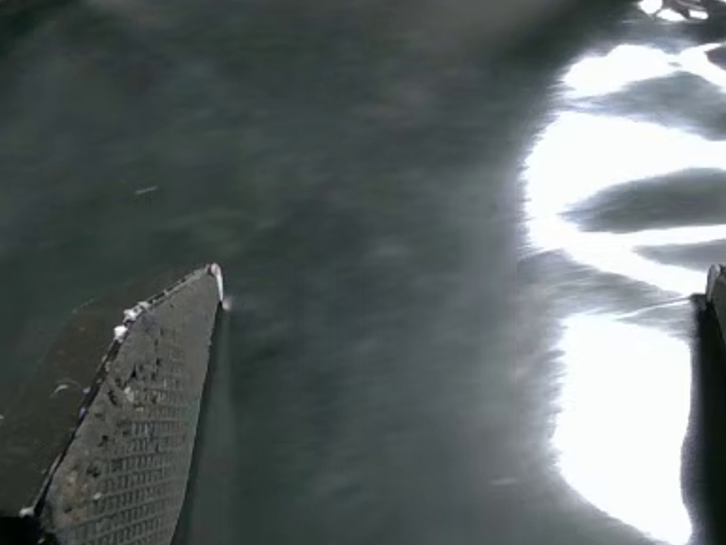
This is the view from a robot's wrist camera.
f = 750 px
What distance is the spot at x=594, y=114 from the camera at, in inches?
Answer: 4.8
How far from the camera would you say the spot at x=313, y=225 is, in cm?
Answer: 11.3
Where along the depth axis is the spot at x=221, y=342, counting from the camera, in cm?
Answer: 10.3
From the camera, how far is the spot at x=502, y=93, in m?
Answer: 0.124
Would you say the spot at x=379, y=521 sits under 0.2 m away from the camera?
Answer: yes
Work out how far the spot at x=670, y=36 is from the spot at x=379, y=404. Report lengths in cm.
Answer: 8.5
